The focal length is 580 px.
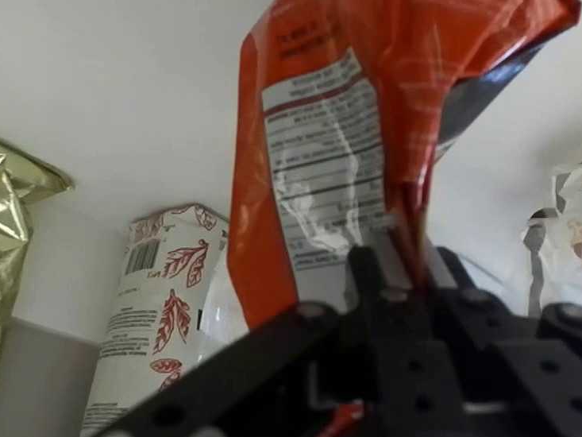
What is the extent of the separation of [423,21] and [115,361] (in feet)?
1.098

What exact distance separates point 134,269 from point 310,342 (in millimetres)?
346

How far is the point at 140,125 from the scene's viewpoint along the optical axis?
1.164 feet

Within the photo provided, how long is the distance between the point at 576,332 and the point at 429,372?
3.8 centimetres

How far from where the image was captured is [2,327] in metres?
0.409

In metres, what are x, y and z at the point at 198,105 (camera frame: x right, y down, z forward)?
(-0.052, -0.064, 0.328)

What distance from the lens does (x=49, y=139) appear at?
38.6 cm

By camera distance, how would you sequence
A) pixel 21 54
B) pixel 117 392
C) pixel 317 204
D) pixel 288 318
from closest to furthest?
pixel 288 318 → pixel 317 204 → pixel 21 54 → pixel 117 392

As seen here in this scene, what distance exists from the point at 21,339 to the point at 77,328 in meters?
0.042

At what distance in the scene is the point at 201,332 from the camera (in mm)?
388

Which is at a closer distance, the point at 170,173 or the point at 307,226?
the point at 307,226

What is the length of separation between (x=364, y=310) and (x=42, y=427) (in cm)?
39.1

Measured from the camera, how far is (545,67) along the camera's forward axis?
0.256 meters

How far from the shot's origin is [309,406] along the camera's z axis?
0.406 feet

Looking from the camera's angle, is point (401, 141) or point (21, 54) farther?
point (21, 54)

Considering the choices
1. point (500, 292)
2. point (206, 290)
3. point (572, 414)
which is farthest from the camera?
point (500, 292)

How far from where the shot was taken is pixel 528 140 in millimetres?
304

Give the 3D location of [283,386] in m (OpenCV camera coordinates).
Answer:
(-0.001, 0.030, 0.106)

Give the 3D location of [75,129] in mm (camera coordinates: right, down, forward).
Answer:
(-137, -57, 369)

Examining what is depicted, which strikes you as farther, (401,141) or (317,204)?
(317,204)

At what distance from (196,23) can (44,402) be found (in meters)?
0.316

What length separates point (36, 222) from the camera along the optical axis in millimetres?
454

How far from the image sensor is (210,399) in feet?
0.315
